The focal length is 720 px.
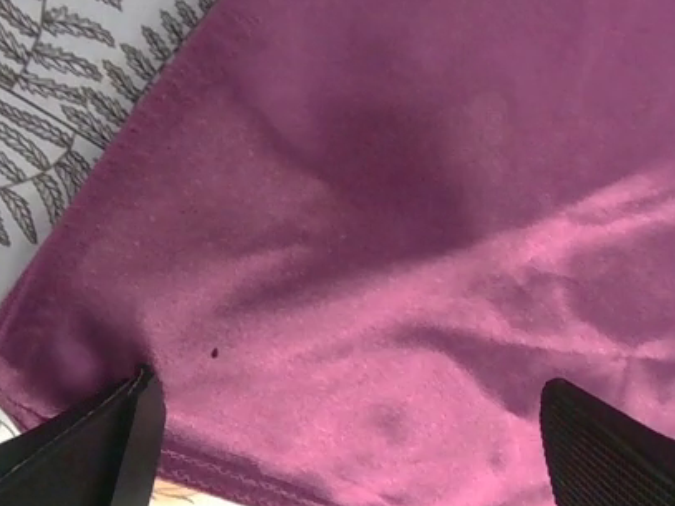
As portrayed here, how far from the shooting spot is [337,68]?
13.1 cm

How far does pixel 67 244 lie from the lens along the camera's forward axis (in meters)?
0.13

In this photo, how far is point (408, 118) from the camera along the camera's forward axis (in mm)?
140

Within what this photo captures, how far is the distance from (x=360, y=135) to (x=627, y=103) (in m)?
0.06

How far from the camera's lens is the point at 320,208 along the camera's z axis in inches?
5.67

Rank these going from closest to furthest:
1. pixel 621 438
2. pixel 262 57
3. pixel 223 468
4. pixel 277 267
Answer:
pixel 621 438 < pixel 262 57 < pixel 277 267 < pixel 223 468

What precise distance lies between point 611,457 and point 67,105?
0.10m

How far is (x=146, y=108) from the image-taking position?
12.5cm

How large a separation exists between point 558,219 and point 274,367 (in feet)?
0.24

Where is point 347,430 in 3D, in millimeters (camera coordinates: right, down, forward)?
(3, 44, 175)

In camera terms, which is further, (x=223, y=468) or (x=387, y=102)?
(x=223, y=468)

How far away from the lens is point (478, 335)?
17.4 cm

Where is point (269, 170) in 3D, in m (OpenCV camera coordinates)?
(-0.013, -0.016, 0.137)

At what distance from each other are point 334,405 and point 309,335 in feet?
0.08

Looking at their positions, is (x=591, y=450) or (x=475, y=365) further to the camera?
(x=475, y=365)

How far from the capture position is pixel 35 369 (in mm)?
141

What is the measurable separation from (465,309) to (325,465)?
5.3 cm

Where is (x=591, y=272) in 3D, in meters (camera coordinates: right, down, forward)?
(0.063, 0.005, 0.175)

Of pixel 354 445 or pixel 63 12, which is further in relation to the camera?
pixel 354 445

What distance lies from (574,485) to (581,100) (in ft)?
0.26

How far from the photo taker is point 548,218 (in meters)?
0.16

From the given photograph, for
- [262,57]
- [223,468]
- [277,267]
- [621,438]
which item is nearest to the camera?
[621,438]

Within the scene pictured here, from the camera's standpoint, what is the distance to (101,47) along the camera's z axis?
0.12 m
